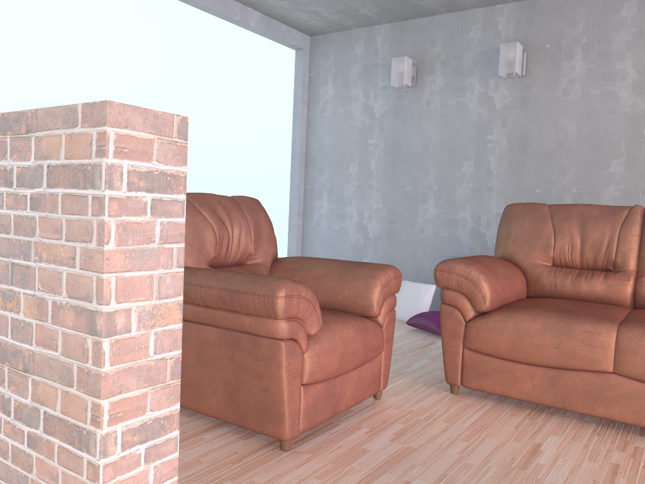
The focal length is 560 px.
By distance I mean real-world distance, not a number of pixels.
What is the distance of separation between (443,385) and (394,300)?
60 cm

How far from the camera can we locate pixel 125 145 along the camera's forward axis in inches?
42.7

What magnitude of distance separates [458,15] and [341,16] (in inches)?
37.1

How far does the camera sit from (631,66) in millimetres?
3751

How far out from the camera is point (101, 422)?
1.08 meters

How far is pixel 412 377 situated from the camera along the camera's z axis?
116 inches

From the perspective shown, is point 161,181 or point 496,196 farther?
point 496,196

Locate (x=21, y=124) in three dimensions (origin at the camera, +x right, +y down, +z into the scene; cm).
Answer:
(-66, -26, 122)

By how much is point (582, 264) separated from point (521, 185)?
50.6 inches

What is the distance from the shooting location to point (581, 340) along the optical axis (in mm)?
2344

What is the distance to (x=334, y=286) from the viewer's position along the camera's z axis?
2.55 m

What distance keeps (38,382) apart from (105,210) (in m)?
0.44

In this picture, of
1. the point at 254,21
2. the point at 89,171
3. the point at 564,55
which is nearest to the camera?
the point at 89,171

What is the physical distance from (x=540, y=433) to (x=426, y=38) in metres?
3.36

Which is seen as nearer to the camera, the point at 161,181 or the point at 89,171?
the point at 89,171

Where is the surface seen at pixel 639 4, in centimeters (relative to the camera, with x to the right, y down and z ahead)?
(211, -158, 372)

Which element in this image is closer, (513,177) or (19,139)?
(19,139)

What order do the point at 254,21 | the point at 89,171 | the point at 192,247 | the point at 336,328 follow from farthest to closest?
the point at 254,21, the point at 192,247, the point at 336,328, the point at 89,171

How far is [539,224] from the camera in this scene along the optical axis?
3.15m

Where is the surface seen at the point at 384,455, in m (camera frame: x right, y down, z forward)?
(0.22, 0.76, 2.00)

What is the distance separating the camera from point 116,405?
111cm

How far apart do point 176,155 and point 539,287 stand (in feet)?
7.87

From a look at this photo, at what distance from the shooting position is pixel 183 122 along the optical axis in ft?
3.94
